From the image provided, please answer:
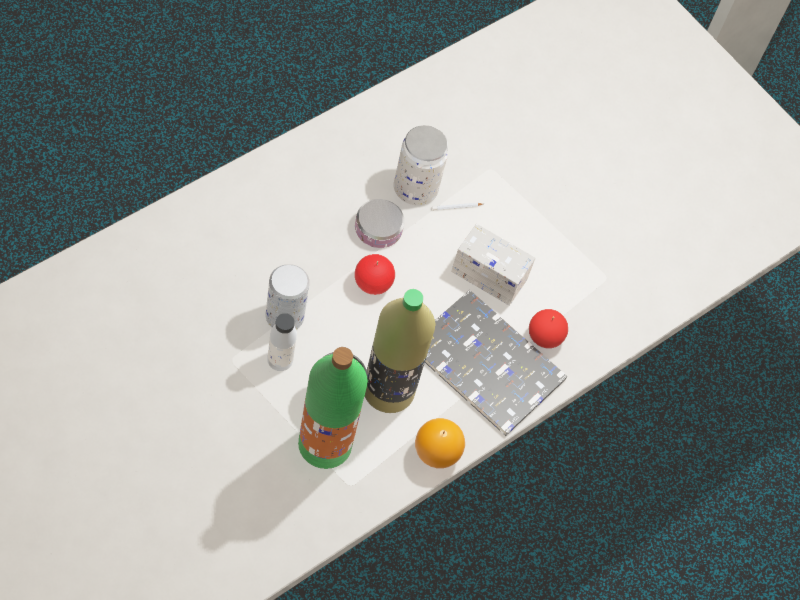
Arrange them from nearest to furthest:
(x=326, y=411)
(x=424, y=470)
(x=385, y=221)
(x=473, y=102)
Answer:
1. (x=326, y=411)
2. (x=424, y=470)
3. (x=385, y=221)
4. (x=473, y=102)

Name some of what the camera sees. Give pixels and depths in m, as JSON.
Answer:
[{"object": "jar", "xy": [421, 165], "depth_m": 2.729}]

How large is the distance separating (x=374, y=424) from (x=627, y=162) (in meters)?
0.73

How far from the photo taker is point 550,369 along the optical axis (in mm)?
2692

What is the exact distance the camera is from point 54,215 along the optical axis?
3639mm

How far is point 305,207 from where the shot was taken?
280.6 cm

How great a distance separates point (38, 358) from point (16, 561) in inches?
13.70

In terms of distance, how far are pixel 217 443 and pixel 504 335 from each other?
20.59 inches

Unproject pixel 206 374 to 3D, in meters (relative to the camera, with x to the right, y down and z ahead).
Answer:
(-0.318, 0.123, 2.622)

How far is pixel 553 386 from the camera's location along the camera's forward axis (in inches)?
105.36

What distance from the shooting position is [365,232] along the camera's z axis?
275.6cm

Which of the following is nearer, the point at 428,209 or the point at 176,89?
the point at 428,209

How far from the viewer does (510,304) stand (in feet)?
9.04

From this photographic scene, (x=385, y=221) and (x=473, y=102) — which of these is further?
(x=473, y=102)

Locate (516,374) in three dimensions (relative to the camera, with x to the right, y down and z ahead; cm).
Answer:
(19.6, 12.5, 267.9)

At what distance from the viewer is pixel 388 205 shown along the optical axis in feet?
9.15

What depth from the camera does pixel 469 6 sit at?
4.10 meters

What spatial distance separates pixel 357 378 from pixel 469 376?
356mm
